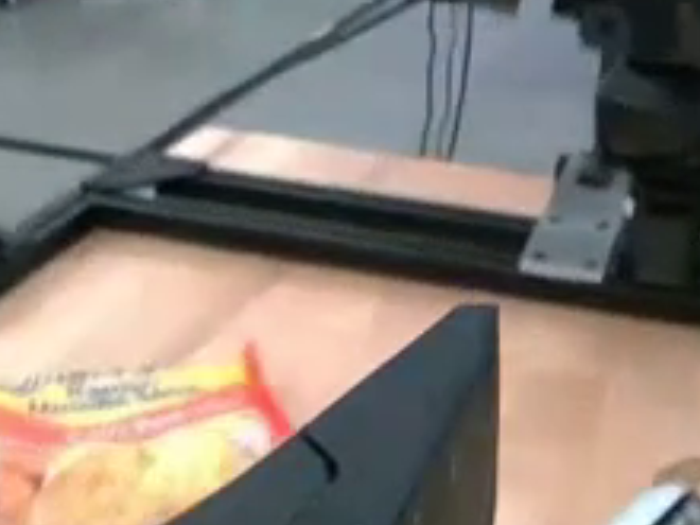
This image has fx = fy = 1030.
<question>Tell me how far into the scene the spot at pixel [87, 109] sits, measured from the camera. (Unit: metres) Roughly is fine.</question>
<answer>approx. 3.22 m</answer>
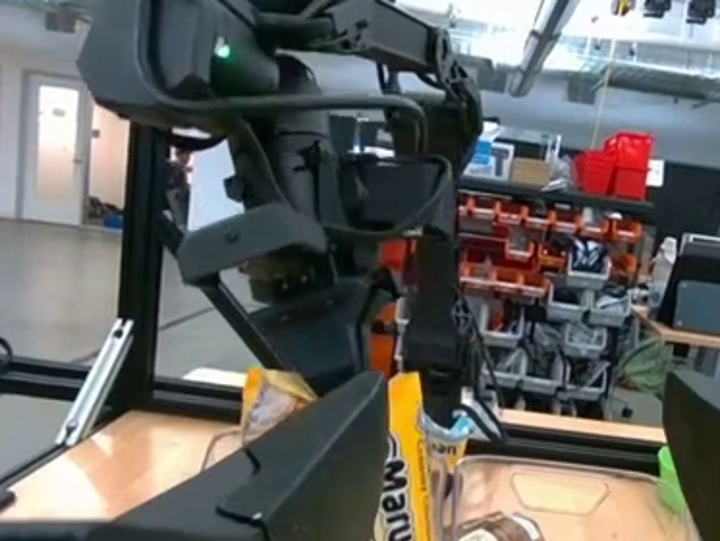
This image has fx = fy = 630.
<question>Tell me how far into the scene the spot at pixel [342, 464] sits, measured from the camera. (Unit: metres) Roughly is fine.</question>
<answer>approx. 0.08 m</answer>
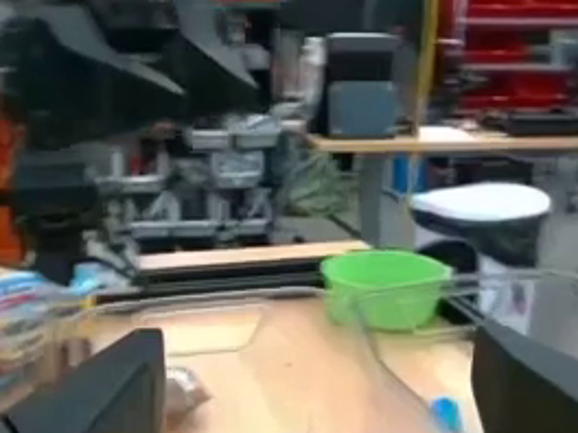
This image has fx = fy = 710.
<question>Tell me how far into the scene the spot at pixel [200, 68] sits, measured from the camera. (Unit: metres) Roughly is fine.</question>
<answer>approx. 0.32 m</answer>
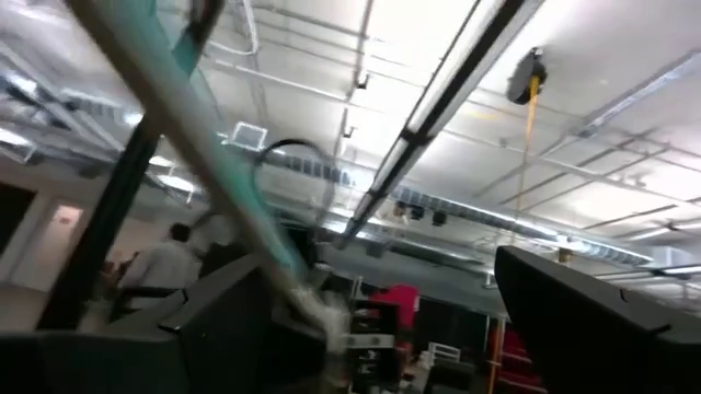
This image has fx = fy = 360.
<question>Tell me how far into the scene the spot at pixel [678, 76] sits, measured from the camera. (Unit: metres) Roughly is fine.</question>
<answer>approx. 2.03 m</answer>
